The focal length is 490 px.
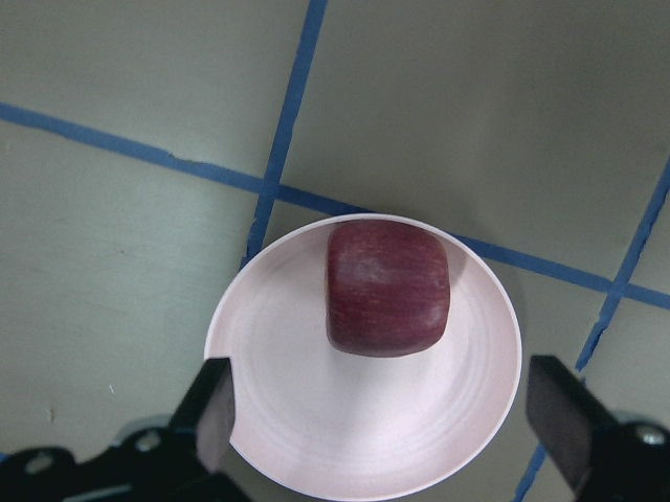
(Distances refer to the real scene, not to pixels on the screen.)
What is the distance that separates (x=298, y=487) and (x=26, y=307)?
0.214 metres

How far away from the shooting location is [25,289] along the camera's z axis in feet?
1.026

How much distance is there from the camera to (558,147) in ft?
0.992

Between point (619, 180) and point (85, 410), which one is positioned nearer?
point (619, 180)

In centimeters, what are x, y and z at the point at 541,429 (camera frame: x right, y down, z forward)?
(5.4, 4.9, 13.4)

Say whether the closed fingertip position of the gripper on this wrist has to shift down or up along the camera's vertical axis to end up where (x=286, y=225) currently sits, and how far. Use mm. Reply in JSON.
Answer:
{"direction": "up", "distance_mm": 54}

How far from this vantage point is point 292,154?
0.298 m

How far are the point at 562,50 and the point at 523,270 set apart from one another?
136 millimetres

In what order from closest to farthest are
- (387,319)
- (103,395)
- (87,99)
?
(387,319)
(87,99)
(103,395)

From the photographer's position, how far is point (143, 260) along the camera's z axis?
0.311 m

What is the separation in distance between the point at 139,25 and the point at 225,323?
181mm

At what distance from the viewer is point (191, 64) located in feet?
0.930

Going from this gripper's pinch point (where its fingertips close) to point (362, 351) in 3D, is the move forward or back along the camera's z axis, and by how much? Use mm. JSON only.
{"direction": "forward", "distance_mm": 95}

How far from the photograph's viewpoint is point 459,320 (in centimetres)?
31.8

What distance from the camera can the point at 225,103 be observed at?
28.9cm

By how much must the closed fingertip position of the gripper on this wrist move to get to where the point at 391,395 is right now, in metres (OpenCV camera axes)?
(0.021, 0.062, 0.177)

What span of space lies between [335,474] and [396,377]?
0.083 m

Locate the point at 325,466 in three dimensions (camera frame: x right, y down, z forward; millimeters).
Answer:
(-13, 152, 342)

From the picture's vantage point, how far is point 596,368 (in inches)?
13.41

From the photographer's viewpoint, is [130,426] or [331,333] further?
[130,426]

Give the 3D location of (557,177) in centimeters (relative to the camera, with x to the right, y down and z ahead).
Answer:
(13.4, -4.5, 30.7)

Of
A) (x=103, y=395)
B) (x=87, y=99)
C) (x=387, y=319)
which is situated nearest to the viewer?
(x=387, y=319)

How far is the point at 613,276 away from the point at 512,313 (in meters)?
0.085

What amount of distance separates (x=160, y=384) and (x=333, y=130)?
8.07 inches

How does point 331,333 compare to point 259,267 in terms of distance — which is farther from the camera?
point 259,267

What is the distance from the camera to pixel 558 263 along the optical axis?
32.0cm

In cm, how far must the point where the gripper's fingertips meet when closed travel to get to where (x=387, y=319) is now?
8.0
